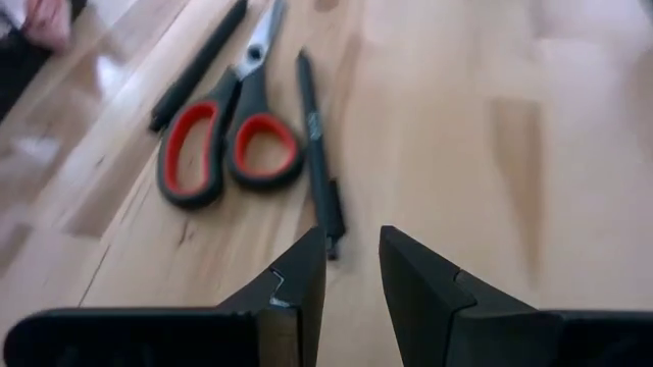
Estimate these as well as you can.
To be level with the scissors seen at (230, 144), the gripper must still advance 7.4 centimetres.
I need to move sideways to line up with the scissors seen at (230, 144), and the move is 6.2 centimetres left.
